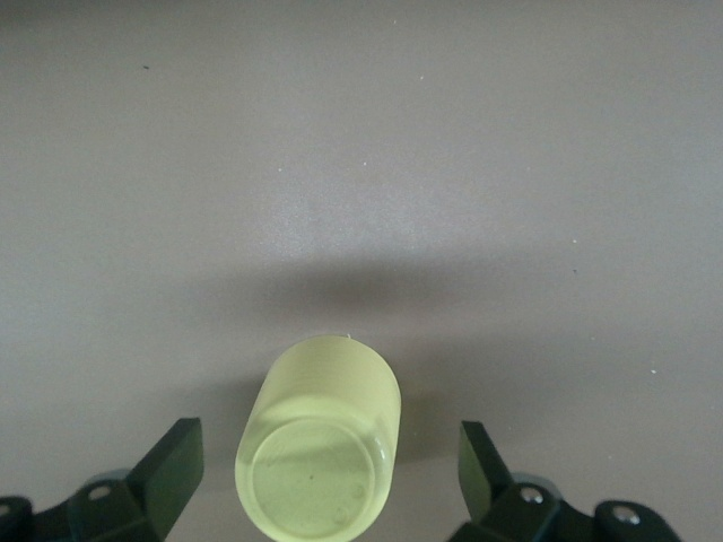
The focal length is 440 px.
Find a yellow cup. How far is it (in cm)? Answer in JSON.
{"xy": [318, 448], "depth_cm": 15.2}
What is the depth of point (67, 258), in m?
0.236
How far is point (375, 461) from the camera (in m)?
0.153
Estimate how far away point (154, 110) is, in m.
0.235
